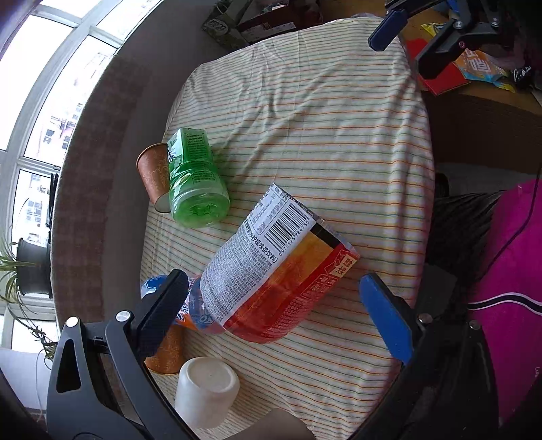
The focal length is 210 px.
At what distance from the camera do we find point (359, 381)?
135mm

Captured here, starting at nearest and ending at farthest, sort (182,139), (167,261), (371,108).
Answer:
1. (371,108)
2. (182,139)
3. (167,261)

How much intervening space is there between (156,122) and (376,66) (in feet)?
1.590

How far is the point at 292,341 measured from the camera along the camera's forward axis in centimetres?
17.7

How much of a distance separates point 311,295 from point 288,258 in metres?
0.031

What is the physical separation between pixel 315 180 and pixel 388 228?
80mm

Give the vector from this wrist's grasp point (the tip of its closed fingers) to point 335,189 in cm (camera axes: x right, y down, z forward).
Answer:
(5.7, -5.8, 5.0)

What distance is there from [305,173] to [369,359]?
0.187 meters

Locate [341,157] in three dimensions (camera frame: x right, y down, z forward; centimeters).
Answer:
(6.5, -5.4, 18.2)

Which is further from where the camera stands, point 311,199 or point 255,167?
point 255,167

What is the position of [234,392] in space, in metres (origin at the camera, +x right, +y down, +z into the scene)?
(-0.041, 0.198, 0.168)

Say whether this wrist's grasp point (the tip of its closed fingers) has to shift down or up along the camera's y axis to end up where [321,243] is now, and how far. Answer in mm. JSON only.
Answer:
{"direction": "up", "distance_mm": 19}

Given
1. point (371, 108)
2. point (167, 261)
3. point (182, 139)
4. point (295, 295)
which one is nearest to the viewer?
point (295, 295)

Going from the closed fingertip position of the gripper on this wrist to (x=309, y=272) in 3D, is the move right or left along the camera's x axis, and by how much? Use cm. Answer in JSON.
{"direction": "right", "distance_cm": 2.1}

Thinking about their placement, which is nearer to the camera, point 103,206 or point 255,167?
point 255,167

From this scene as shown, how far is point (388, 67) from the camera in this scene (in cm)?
16.0

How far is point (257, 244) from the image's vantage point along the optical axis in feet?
0.396

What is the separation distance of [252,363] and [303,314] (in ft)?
0.417

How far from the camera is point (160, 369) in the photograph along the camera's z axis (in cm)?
19.7

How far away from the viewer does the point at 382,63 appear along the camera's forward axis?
163 mm

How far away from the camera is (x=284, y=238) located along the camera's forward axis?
4.48 inches

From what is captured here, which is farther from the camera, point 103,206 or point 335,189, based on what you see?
point 103,206

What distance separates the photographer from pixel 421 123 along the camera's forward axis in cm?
14.3

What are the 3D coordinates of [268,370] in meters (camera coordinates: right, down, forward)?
(-0.004, 0.169, 0.182)

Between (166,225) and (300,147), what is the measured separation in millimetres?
236

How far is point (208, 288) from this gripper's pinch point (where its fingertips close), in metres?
0.046

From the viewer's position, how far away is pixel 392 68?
15.7 centimetres
